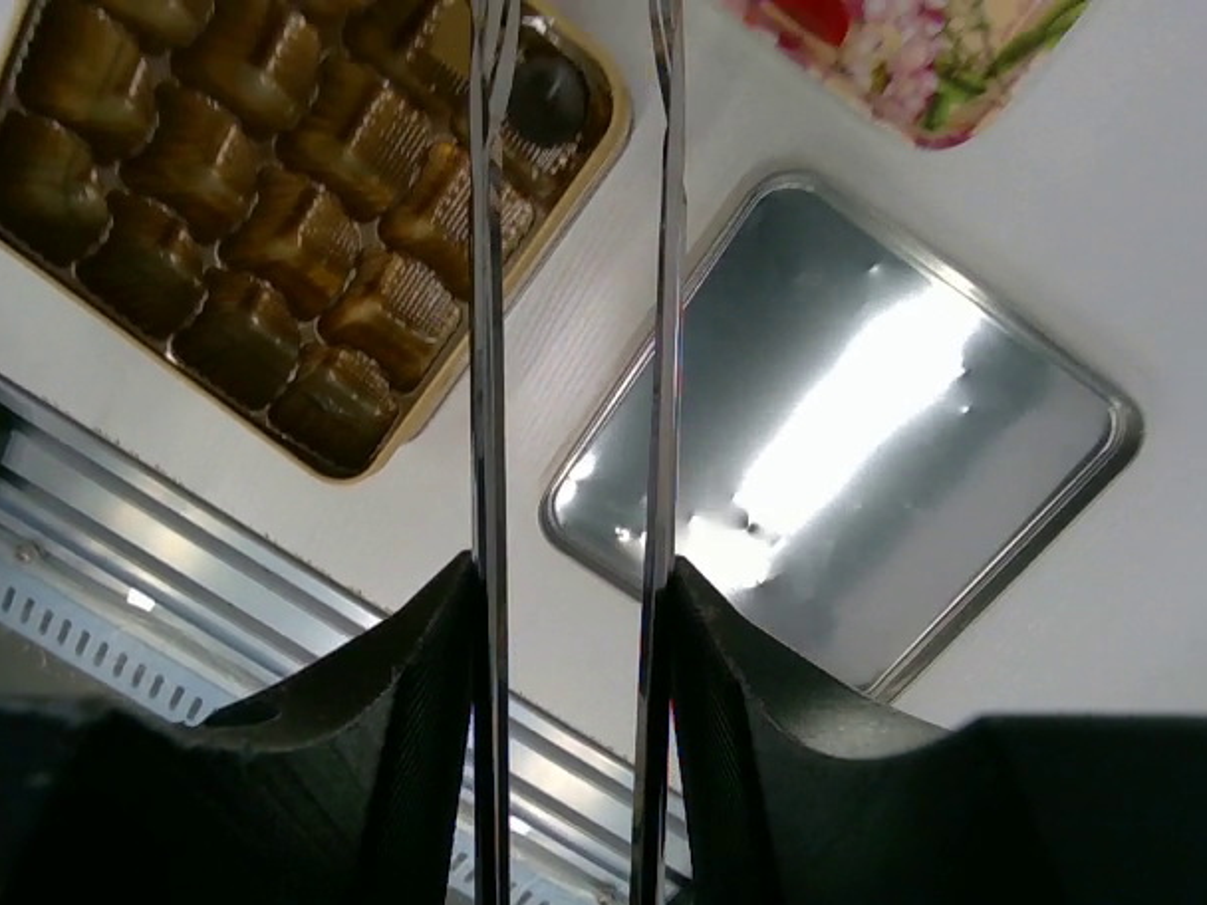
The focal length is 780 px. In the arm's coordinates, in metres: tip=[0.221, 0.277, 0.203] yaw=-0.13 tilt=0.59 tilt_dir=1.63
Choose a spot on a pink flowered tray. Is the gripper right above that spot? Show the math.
Pink flowered tray: pixel (934, 68)
Spot straight below the gripper: (635, 388)
Offset right in the picture ≈ 0.103 m
Offset up in the picture ≈ 0.119 m
Picture right, in the arm's axes = (cos(yaw), sin(yaw)) = (cos(-0.13), sin(-0.13)) = (0.992, -0.130)
Picture up, in the arm's axes = (-sin(yaw), cos(yaw)) = (0.130, 0.992)
Move = offset right × picture right + offset up × picture up = 0.103 × (0.992, -0.130) + 0.119 × (0.130, 0.992) = (0.118, 0.105) m
Target = tip + move = (0.221, 0.277) + (0.118, 0.105) = (0.339, 0.382) m
Length of the move = √(0.118² + 0.105²) = 0.158 m
Lined up (within 0.02 m)? 0.158 ≥ 0.02, so no
